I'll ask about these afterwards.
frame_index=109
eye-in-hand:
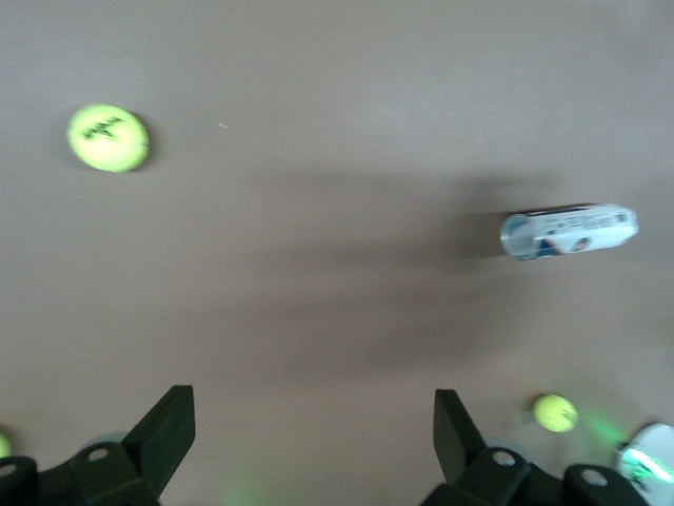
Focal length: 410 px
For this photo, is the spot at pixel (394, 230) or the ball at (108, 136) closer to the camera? ball at (108, 136)
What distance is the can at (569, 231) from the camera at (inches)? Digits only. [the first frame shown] 22.6
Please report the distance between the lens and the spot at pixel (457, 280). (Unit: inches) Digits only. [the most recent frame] 26.4
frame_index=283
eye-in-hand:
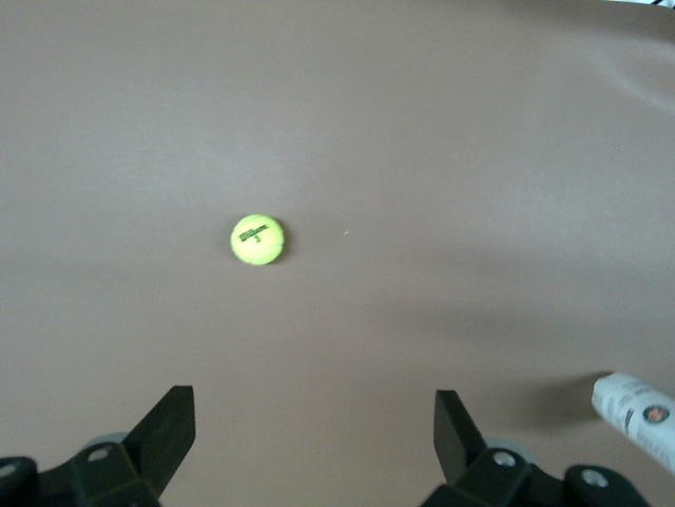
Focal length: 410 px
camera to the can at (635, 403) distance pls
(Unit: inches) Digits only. 20.9
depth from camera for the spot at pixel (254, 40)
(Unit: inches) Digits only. 22.2
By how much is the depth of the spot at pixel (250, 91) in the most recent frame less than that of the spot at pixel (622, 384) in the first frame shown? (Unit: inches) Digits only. 12.6
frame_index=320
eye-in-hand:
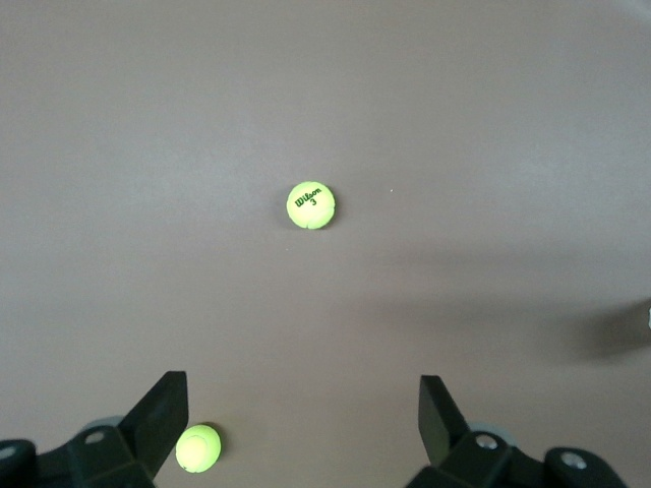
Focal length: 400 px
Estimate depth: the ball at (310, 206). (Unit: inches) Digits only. 21.4
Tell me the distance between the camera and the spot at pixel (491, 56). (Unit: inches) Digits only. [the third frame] 22.6
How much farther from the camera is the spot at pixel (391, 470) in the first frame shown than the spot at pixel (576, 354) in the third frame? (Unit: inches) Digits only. 5.1
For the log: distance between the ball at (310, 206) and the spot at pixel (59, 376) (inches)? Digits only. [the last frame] 20.1
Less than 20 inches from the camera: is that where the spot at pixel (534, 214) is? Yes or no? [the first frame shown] no
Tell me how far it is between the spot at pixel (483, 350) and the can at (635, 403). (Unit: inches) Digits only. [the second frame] 7.8
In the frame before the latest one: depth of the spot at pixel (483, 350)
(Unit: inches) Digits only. 24.0
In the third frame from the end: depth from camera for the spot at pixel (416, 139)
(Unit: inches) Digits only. 22.8
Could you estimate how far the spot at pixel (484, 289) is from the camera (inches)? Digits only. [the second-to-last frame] 23.5
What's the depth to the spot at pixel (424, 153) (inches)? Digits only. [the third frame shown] 23.3
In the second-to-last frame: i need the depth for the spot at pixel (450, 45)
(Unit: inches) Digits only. 22.0
